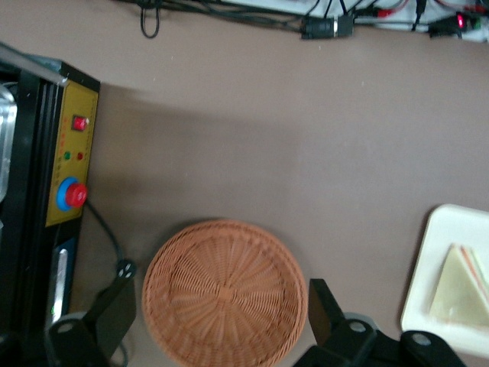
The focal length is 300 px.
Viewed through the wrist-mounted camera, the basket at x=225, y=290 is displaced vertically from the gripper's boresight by 20.6 centimetres down.
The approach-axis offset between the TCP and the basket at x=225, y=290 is 36.7 centimetres.
